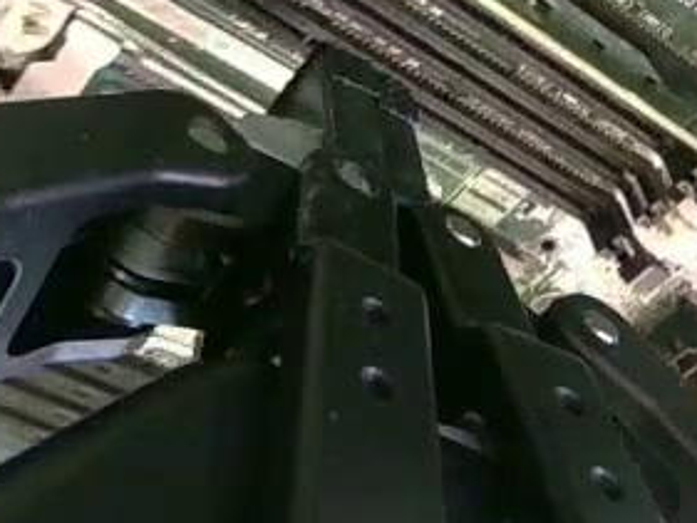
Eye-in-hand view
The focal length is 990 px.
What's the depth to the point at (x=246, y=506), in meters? 0.077m
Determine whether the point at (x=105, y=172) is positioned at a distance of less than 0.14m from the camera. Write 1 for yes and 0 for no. 1
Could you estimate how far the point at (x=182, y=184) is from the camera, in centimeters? 10.5cm
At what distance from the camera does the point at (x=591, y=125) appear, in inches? 7.6in
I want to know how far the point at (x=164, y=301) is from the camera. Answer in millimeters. 113mm
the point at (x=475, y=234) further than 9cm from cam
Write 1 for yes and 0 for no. 1
